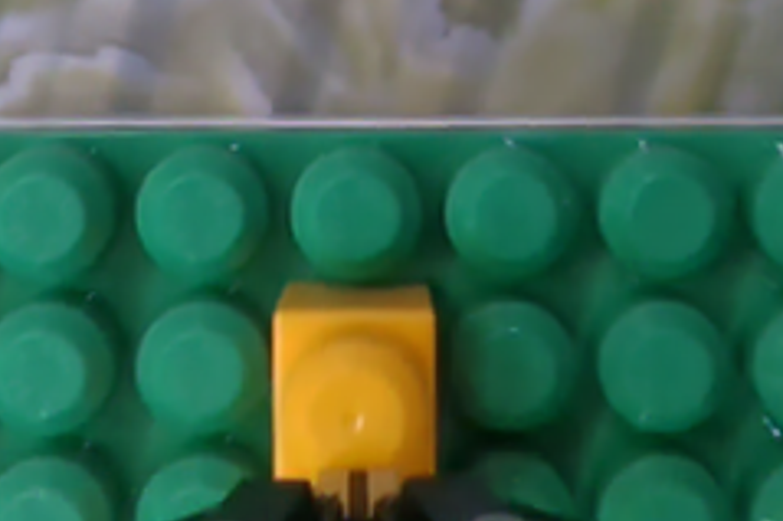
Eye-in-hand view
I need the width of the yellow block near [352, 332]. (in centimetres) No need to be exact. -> About 3 centimetres.
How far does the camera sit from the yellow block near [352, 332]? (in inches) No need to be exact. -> About 11 inches.
